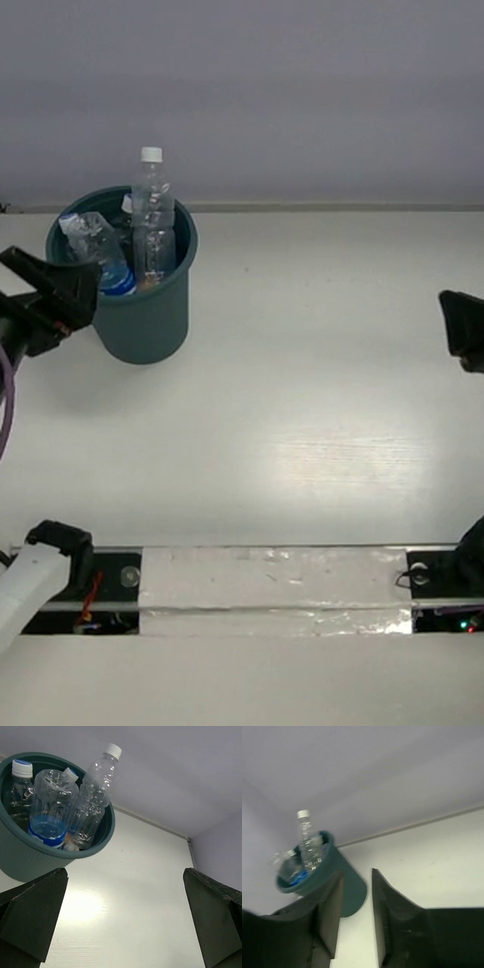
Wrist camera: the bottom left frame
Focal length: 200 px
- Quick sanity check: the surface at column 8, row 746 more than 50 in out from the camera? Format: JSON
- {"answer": false}
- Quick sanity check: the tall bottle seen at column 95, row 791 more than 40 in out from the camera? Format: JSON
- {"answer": false}
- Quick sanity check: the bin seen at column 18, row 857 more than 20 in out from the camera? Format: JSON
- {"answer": false}
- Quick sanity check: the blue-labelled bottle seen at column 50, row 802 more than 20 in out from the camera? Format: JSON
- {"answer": false}
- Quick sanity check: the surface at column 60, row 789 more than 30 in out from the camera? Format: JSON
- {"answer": false}
